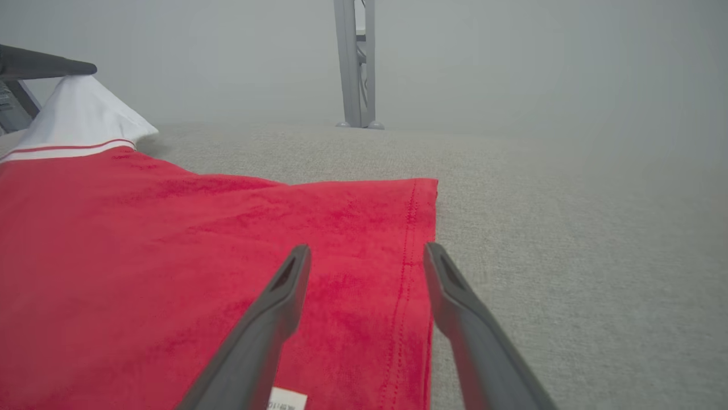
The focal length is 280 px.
I want to know how far pixel (321,312) is from the camera. Measure in meters. Just the number.
0.141
I want to know how far pixel (223,392) is from the camera. Measure in meters. Just the number.
0.056
I want to know how far pixel (528,231) is from the camera. Measure in meters. Just the number.
0.187
